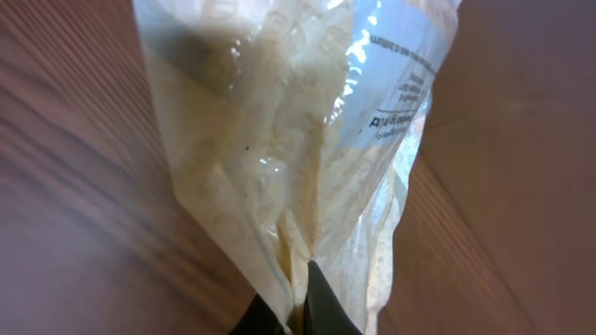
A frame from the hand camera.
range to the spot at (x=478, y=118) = 11.9 in
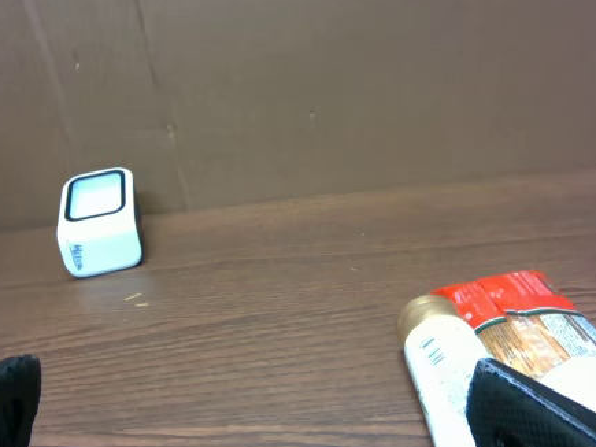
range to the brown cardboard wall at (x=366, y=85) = 22.6 in
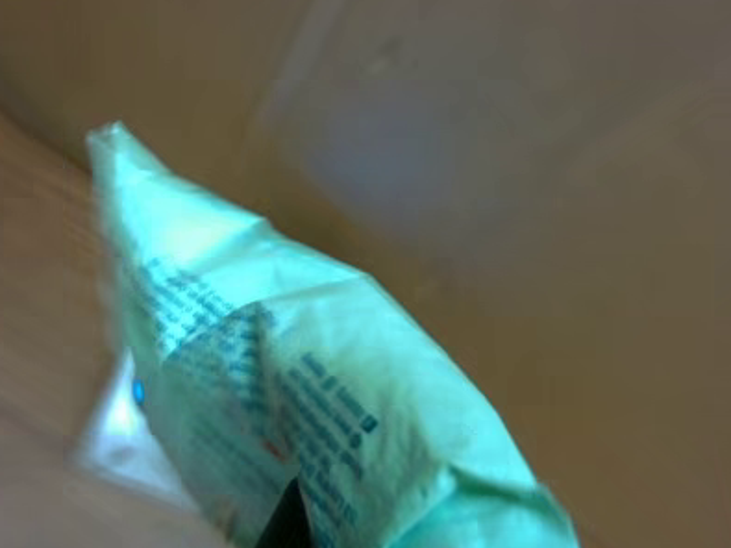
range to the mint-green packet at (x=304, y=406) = 3.2 in
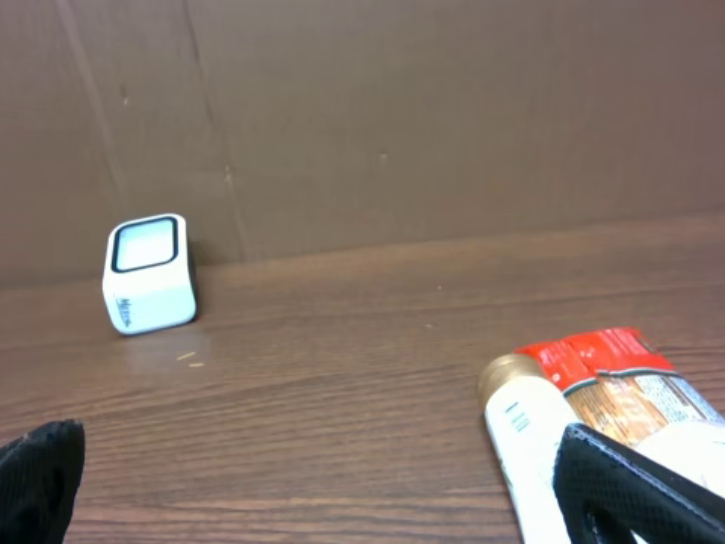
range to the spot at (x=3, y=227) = 24.7 in
